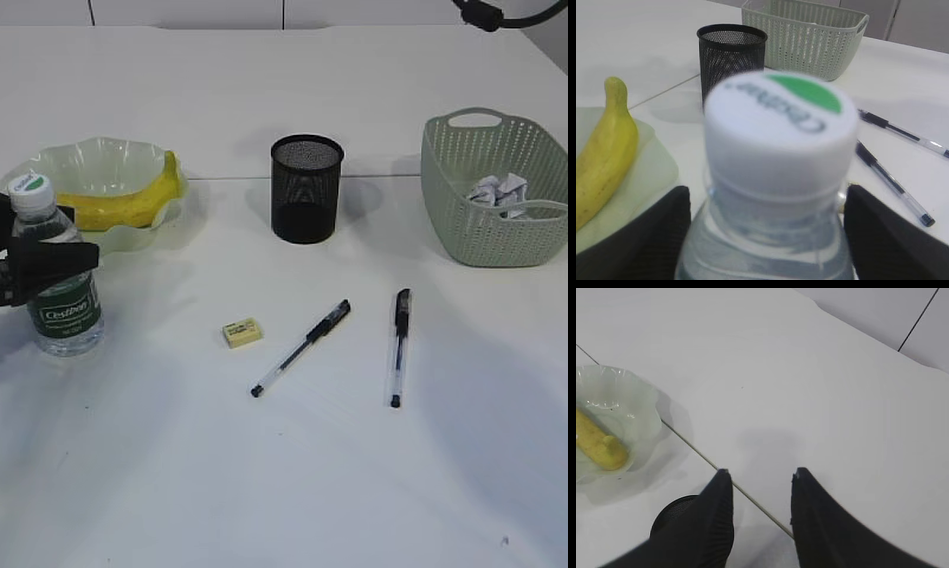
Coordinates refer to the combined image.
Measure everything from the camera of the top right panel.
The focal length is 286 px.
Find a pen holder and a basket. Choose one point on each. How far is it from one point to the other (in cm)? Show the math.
Pen holder: pixel (730, 55), depth ~ 31.8 cm
Basket: pixel (809, 35), depth ~ 45.5 cm
Difference across the image ~ 12.8 cm
Depth difference = 45.5 - 31.8 = 13.7 cm
Straight-line distance = sqrt(difference across the image**2 + depth difference**2) = sqrt(12.8**2 + 13.7**2) = 18.7 cm
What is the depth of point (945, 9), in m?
1.346
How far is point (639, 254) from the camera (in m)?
0.075
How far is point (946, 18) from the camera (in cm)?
135.1
